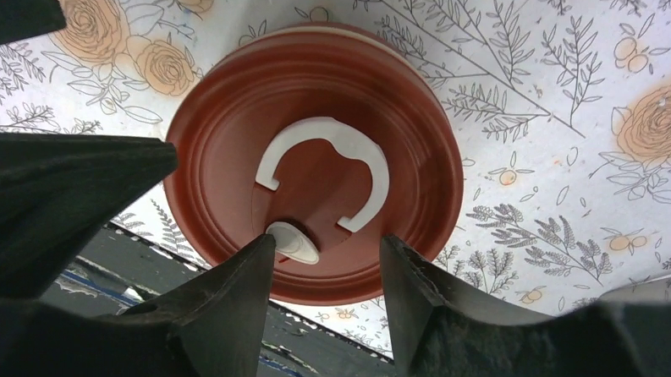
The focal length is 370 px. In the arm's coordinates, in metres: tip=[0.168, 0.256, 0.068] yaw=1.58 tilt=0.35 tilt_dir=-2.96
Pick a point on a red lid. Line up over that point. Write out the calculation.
Red lid: at (312, 71)
Going straight down, the gripper lands at: (325, 241)
Offset right in the picture ≈ -0.003 m
Offset up in the picture ≈ 0.067 m
Picture right, in the arm's axes = (cos(yaw), sin(yaw)) = (cos(1.58), sin(1.58)) = (-0.009, 1.000)
Picture up, in the arm's axes = (-sin(yaw), cos(yaw)) = (-1.000, -0.009)
Move = offset right · picture right + offset up · picture up = -0.003 · (-0.009, 1.000) + 0.067 · (-1.000, -0.009) = (-0.067, -0.004) m
Target = tip + move = (0.168, 0.256) + (-0.067, -0.004) = (0.101, 0.252) m
Length of the move = √((-0.067)² + (-0.004)²) = 0.067 m
Already lined up (within 0.02 m)? 0.067 ≥ 0.02, so no
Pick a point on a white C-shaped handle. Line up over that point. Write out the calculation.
White C-shaped handle: at (352, 144)
Going straight down, the gripper lands at: (325, 241)
Offset right in the picture ≈ 0.010 m
Offset up in the picture ≈ 0.043 m
Picture right, in the arm's axes = (cos(yaw), sin(yaw)) = (cos(1.58), sin(1.58)) = (-0.009, 1.000)
Picture up, in the arm's axes = (-sin(yaw), cos(yaw)) = (-1.000, -0.009)
Move = offset right · picture right + offset up · picture up = 0.010 · (-0.009, 1.000) + 0.043 · (-1.000, -0.009) = (-0.043, 0.010) m
Target = tip + move = (0.168, 0.256) + (-0.043, 0.010) = (0.125, 0.266) m
Length of the move = √((-0.043)² + 0.010²) = 0.044 m
Already lined up (within 0.02 m)? 0.044 ≥ 0.02, so no
